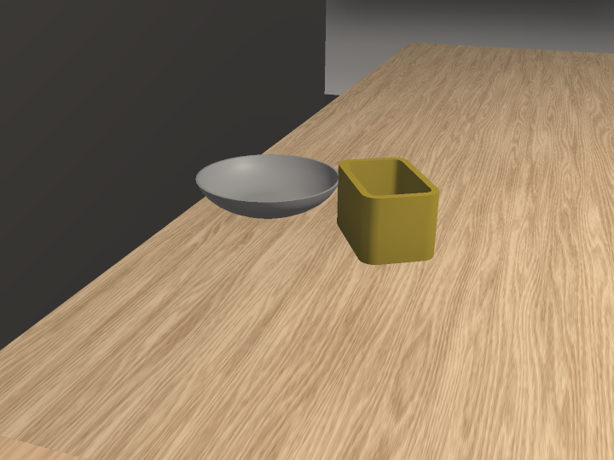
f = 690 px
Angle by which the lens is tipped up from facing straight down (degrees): 66 degrees
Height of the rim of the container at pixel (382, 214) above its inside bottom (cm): 6cm
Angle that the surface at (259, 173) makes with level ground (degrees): 43 degrees
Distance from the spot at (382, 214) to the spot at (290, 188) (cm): 23cm
